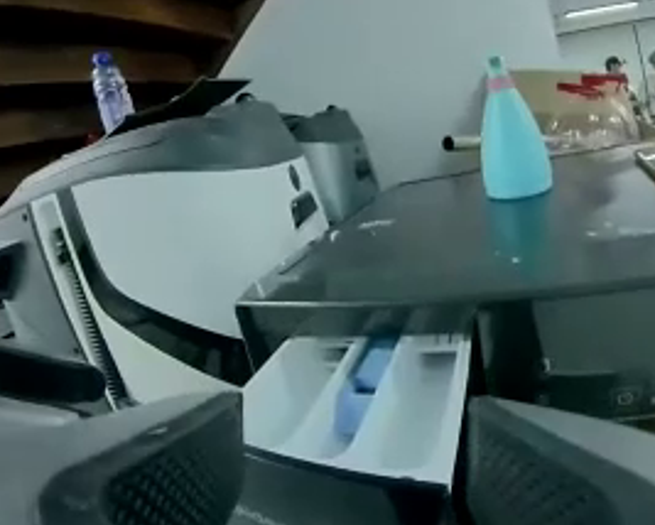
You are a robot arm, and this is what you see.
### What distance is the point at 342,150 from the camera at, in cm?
124 cm

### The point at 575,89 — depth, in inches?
29 in

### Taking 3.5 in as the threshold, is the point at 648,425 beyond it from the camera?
yes

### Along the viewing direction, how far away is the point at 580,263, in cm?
21 cm

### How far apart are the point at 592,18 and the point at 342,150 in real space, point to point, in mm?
5803 mm

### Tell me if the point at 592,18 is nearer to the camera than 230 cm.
no

